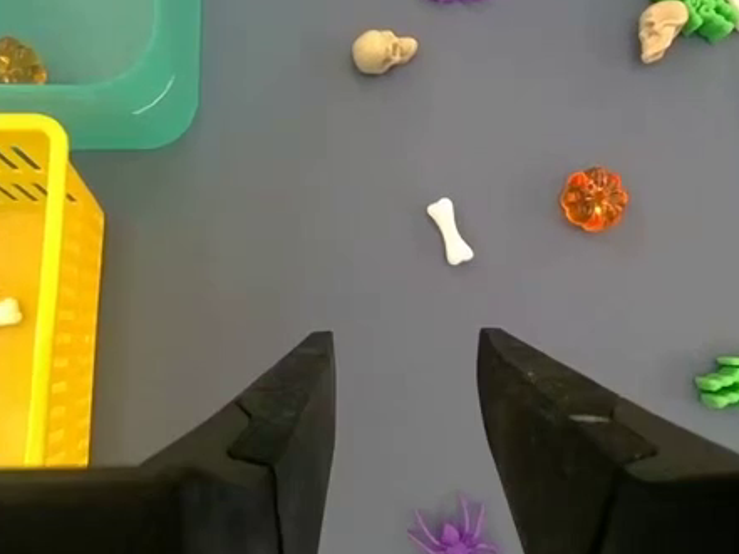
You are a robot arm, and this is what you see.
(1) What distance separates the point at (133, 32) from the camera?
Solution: 21.2 cm
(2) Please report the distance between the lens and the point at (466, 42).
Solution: 21.8 cm
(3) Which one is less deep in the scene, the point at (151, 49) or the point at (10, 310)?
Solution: the point at (151, 49)
